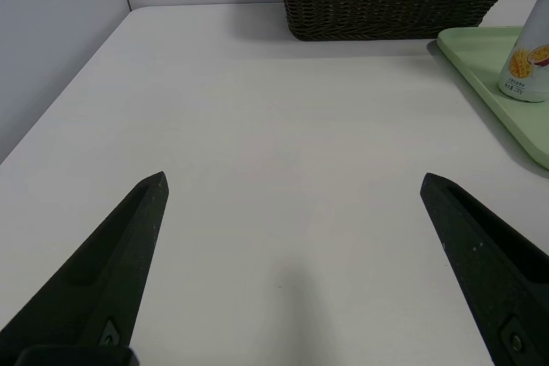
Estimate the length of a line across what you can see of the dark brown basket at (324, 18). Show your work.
Physical size ~ 23.6 cm
Edge pixels: (287, 19), (482, 19)
Apparent size = 482 - 287 = 195 px
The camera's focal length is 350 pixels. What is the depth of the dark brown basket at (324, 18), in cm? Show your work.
Depth = focal length * physical size / apparent size = 350 * 23.6 / 195 = 42.4 cm
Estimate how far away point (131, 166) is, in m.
0.27
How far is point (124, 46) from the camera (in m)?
0.44
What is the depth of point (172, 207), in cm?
23.9
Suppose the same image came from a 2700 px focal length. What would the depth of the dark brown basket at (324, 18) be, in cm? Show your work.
Depth = focal length * physical size / apparent size = 2700 * 23.6 / 195 = 326.8 cm
